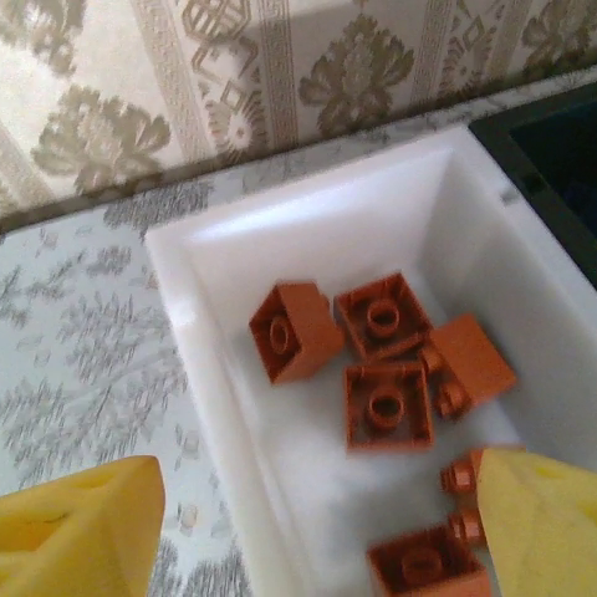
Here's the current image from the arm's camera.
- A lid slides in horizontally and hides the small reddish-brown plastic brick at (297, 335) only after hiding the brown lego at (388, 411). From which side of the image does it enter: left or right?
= right
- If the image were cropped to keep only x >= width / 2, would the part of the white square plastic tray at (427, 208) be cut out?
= no
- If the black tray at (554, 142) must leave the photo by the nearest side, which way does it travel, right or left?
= right
